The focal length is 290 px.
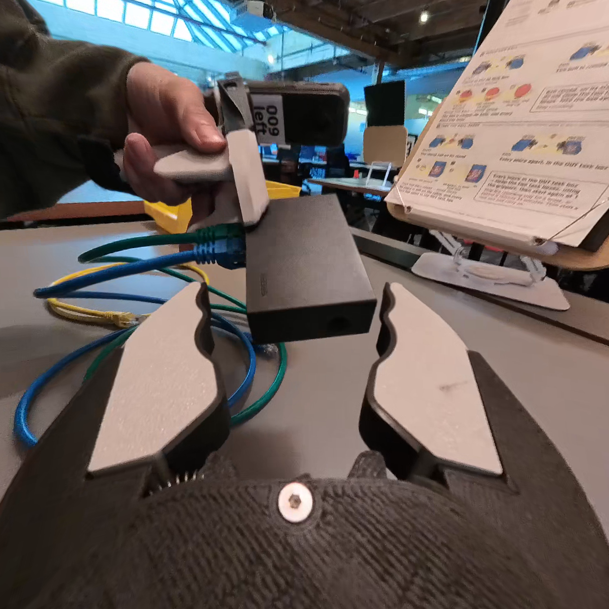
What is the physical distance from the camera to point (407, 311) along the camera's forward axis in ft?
0.347

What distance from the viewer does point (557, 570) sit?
0.158 feet

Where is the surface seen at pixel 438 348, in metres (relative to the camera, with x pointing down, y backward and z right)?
(0.013, -0.090, 0.040)

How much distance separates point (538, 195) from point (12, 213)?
1.764ft

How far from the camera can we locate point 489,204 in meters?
0.408

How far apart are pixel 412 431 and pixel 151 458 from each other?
0.186ft

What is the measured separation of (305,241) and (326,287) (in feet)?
0.105

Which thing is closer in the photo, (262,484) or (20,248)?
(262,484)

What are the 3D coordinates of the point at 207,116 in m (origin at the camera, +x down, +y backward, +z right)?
(-0.113, -0.170, -0.058)

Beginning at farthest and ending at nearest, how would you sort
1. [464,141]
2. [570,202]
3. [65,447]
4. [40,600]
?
[464,141]
[570,202]
[65,447]
[40,600]

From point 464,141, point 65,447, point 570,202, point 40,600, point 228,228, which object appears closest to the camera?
point 40,600

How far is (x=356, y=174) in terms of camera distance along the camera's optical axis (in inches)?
141.27

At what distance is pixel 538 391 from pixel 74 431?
0.338m

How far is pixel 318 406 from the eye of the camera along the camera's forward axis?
0.756ft

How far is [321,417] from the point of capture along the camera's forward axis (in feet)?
0.725

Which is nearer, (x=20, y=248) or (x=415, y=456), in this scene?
(x=415, y=456)

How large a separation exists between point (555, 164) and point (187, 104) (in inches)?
17.06

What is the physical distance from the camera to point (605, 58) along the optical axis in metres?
0.364

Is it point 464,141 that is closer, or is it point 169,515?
point 169,515

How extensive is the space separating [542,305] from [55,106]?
582 mm

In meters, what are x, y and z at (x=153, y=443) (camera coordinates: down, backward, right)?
(0.030, -0.062, -0.033)

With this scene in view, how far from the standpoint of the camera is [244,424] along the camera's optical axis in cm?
20.8

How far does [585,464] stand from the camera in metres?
0.208
